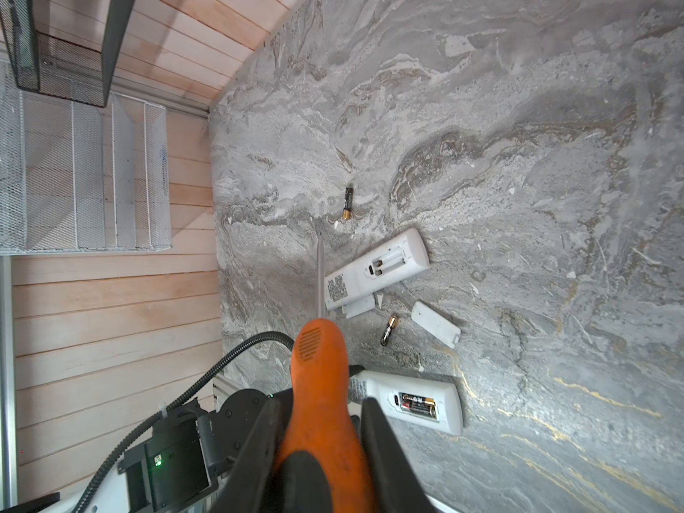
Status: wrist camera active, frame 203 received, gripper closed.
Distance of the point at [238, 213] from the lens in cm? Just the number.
68.7

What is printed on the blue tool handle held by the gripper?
The handle is orange, not blue.

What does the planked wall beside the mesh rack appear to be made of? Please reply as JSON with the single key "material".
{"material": "wood"}

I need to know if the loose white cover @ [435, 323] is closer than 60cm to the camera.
Yes.

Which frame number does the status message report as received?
Frame 203.

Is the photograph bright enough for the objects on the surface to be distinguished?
Yes, the scene is lit well enough for the objects to be distinguished clearly.

